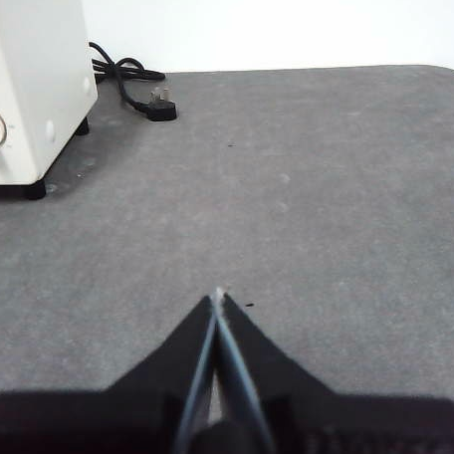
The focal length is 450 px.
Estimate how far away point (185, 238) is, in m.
0.353
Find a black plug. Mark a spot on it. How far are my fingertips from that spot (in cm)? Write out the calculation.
Where the fingertips would meet: at (219, 305), depth ≈ 13.4 cm
Black plug: at (162, 110), depth ≈ 55.6 cm
Ahead = object depth - fingertip depth = 55.6 - 13.4 = 42.2 cm
Right of the fingertips ≈ -7.1 cm
Down from the fingertips ≈ -16.0 cm
Straight-line distance = √(ahead² + right² + down²) = √(42.2² + (-7.1)² + (-16.0)²) = 45.7 cm
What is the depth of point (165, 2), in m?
0.674
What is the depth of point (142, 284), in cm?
30.9
